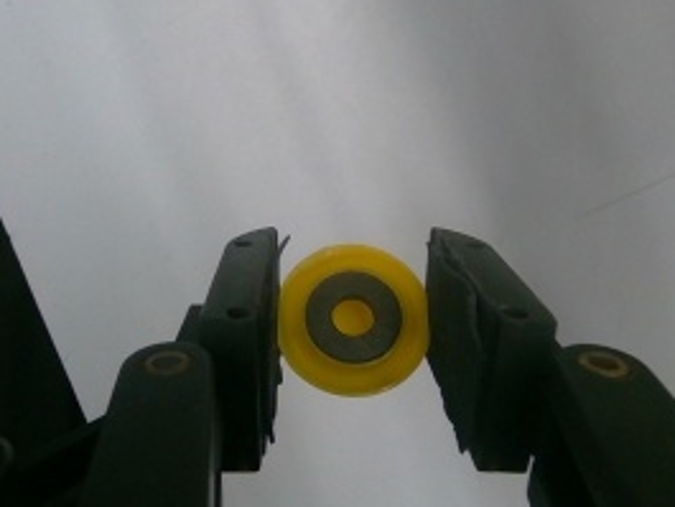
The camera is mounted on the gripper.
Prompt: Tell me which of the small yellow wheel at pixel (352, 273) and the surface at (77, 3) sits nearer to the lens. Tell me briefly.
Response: The small yellow wheel at pixel (352, 273) is closer.

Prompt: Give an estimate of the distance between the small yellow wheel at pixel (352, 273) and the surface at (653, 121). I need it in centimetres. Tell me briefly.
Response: roughly 16.7 cm

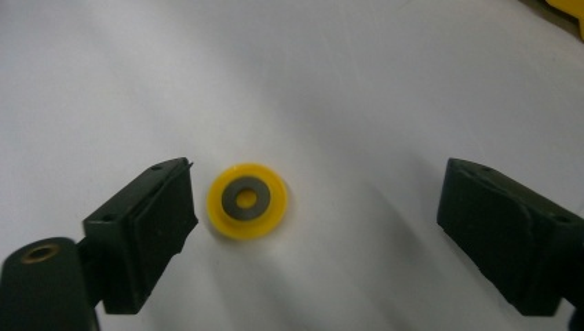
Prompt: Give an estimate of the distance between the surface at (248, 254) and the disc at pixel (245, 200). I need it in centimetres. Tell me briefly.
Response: roughly 2.0 cm

